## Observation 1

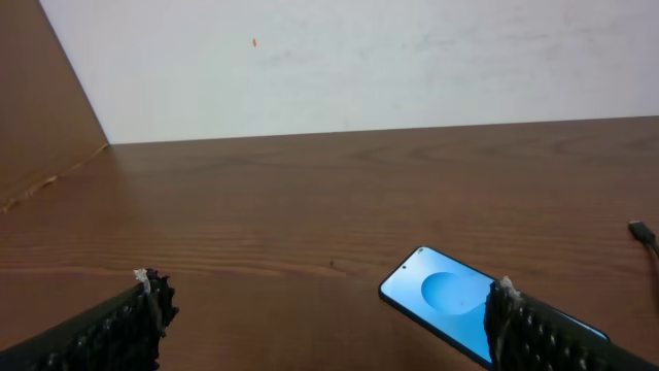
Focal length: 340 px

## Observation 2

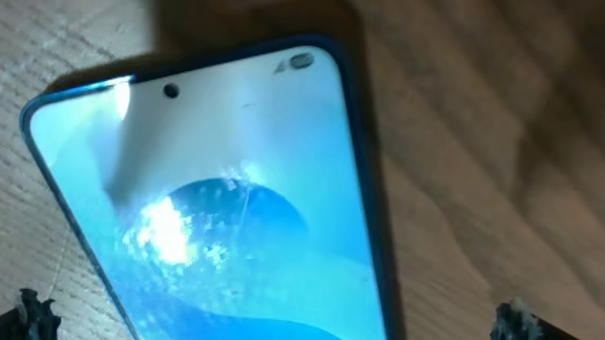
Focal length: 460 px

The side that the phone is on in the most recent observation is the left.
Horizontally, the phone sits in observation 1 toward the right.
